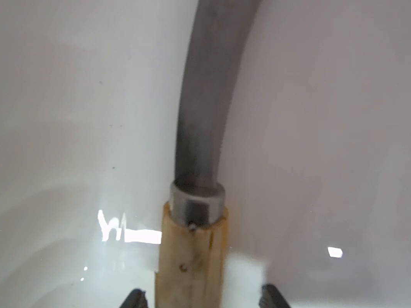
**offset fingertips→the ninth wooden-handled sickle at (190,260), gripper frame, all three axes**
left 0.4 centimeters; up 3.2 centimeters; back 1.1 centimeters

